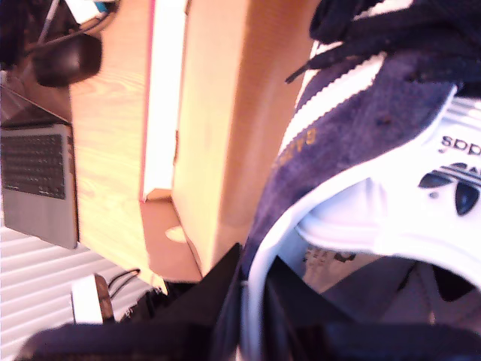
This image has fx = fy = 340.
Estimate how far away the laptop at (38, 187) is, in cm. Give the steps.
True span ≈ 28.7 cm
Opposite edges: (33, 102), (41, 238)
Apparent span = √((41 - 33)² + (238 - 102)²) = 136 px
Depth = focal length × true span / apparent span = 340 × 28.7 / 136 = 71.8 cm
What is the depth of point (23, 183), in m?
0.767
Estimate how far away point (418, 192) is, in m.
0.082
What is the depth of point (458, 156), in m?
0.077
